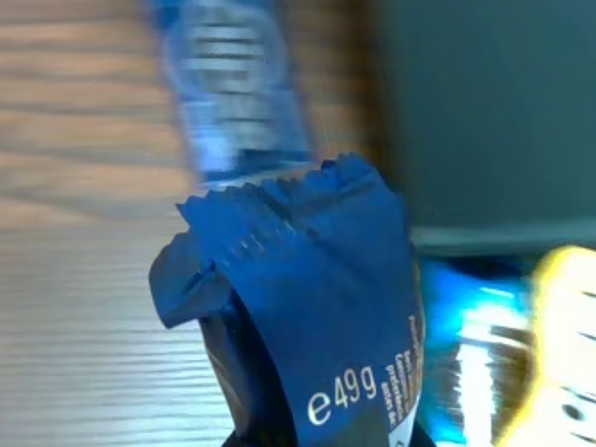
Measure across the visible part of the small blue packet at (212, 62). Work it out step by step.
Actual size ≈ 3.8 cm
Edges: (168, 73), (285, 44)
Size in pixels = √((285 − 168)² + (73 − 44)²) = 121 px
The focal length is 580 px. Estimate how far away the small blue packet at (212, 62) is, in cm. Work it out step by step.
Distance = focal length × actual size ÷ size in pixels = 580 × 3.8 ÷ 121 = 18.2 cm
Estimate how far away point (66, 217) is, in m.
0.207
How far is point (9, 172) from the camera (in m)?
0.203
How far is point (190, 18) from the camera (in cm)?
18.1
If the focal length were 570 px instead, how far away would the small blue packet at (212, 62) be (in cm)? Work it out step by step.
Distance = focal length × actual size ÷ size in pixels = 570 × 3.8 ÷ 121 = 17.9 cm
